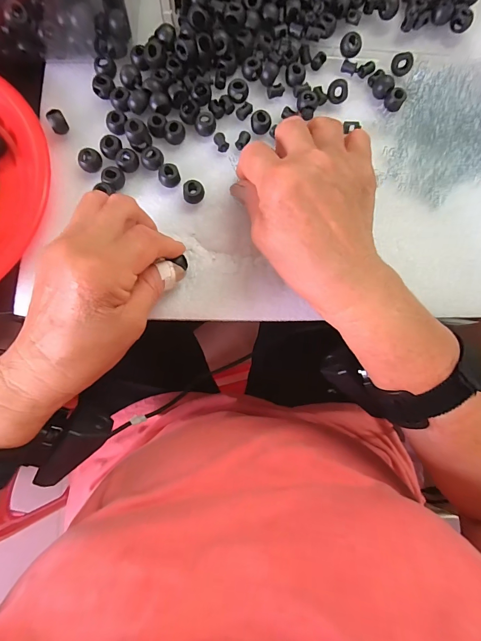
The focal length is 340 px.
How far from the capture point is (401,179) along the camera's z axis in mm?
285

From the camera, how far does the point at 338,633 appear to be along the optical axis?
151 mm

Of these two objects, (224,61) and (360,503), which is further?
(224,61)

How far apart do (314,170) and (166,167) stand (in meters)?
0.128

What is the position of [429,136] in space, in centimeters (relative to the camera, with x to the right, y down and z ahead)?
(16.1, -15.6, 28.8)

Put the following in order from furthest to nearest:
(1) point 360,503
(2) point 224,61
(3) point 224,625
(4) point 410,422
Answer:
(2) point 224,61 > (4) point 410,422 > (1) point 360,503 > (3) point 224,625

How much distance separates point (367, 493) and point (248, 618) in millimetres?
110

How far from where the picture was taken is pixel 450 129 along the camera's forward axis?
0.286 meters

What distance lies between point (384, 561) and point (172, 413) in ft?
0.889

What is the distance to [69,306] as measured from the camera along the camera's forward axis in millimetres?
185

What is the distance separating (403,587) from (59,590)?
17.9 cm

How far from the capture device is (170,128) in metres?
0.276

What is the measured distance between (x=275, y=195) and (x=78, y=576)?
0.240 m

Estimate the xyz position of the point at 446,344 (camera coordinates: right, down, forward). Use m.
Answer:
(0.135, 0.015, 0.221)

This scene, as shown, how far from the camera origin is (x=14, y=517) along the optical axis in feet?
2.008

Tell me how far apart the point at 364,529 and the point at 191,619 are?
105 millimetres

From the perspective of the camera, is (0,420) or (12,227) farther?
(12,227)

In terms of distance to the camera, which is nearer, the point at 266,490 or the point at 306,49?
the point at 266,490

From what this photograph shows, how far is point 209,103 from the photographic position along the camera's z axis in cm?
28.4

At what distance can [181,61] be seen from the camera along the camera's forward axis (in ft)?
0.936

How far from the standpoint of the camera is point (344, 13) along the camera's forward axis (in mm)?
296

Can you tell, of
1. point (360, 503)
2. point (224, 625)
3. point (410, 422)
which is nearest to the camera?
point (224, 625)

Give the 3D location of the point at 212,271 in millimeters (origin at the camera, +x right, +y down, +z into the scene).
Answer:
(-23, -39, 272)
